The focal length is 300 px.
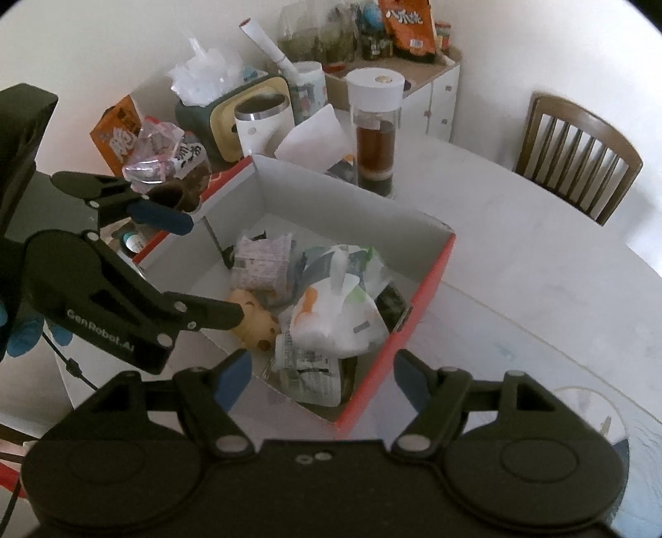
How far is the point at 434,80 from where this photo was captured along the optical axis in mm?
716

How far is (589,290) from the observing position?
331 mm

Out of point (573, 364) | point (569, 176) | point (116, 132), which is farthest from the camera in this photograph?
point (569, 176)

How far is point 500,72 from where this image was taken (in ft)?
2.455

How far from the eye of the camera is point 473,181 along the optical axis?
0.459 metres

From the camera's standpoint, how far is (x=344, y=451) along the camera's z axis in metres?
0.054

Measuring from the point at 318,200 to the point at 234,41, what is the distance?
0.482m

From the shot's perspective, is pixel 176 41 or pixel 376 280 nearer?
pixel 376 280

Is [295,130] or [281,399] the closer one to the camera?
[281,399]

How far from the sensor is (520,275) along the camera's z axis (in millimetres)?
355

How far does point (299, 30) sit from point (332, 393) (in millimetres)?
766

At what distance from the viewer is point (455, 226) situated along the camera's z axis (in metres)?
0.406

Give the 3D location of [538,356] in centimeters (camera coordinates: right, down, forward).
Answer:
(24.8, 9.1, 29.4)

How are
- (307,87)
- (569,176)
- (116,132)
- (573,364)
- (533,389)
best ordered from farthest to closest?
(569,176) → (307,87) → (116,132) → (573,364) → (533,389)

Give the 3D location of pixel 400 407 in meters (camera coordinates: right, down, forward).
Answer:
(0.074, 0.127, 0.284)

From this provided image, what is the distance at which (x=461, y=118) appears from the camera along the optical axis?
3.234ft

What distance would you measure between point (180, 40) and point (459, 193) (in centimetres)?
59.9

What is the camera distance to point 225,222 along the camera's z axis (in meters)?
0.379

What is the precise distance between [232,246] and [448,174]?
1.175ft

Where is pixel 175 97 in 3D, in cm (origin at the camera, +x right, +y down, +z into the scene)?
(-30.9, -37.1, 50.4)

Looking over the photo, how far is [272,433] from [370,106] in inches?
14.35

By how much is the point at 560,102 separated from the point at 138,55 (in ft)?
3.683
